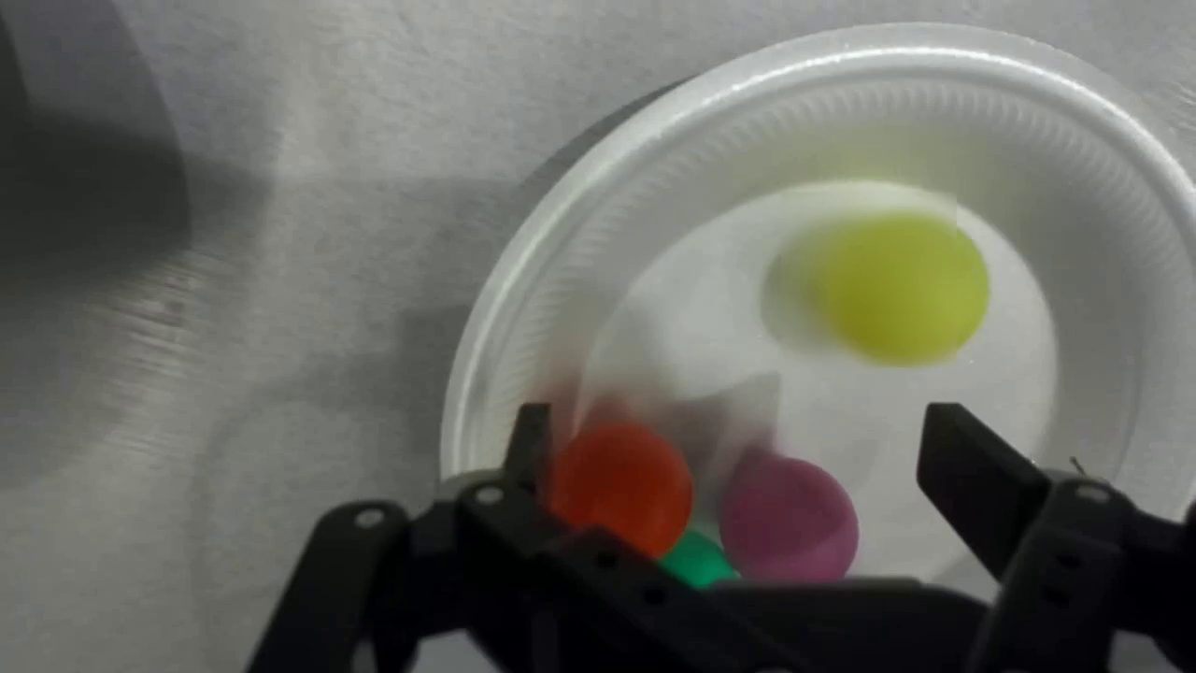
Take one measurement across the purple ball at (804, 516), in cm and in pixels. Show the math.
Actual size ≈ 3.9 cm
Edge pixels: (718, 511), (857, 520)
Apparent size = √((857 - 718)² + (520 - 511)²) = 139 px
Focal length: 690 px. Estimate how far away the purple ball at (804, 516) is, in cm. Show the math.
Distance = focal length · actual size / apparent size = 690 · 3.9 / 139 = 19.4 cm
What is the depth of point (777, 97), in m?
0.156
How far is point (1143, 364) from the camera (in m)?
0.202
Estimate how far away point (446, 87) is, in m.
0.169
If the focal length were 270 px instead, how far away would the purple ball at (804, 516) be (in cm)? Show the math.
Distance = focal length · actual size / apparent size = 270 · 3.9 / 139 = 7.6 cm
